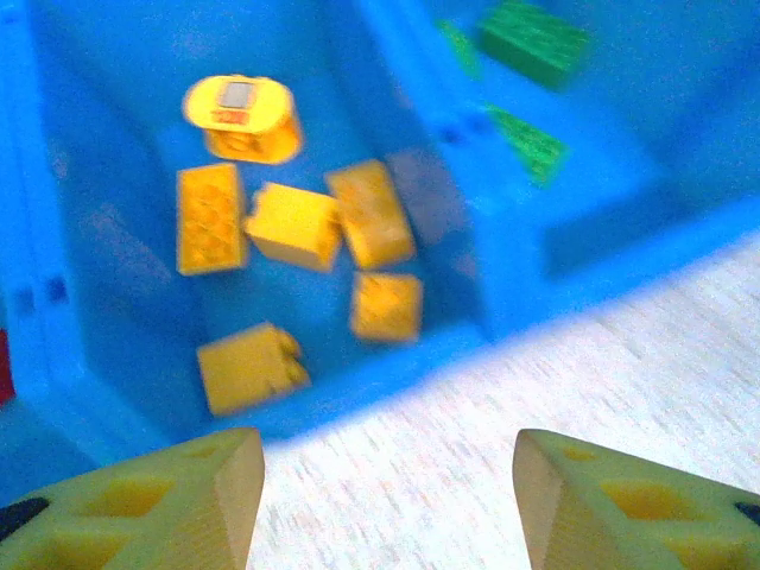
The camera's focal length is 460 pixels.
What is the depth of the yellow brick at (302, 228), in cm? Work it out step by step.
True size ≈ 5.0 cm
Edges: (251, 215), (341, 238)
Size in pixels = √((341 - 251)² + (238 - 215)²) = 93 px
Distance = focal length × true size / size in pixels = 460 × 5.0 / 93 = 24.7 cm
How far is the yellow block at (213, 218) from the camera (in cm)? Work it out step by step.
True size ≈ 3.5 cm
Edges: (179, 220), (241, 217)
Size in pixels = √((241 - 179)² + (220 - 217)²) = 62 px
Distance = focal length × true size / size in pixels = 460 × 3.5 / 62 = 26.0 cm
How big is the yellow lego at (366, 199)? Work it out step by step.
True size ≈ 6.2 cm
Edges: (354, 165), (389, 263)
Size in pixels = √((389 - 354)² + (263 - 165)²) = 104 px
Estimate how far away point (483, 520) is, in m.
0.218
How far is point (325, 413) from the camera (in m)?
0.188
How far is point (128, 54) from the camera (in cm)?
24.5
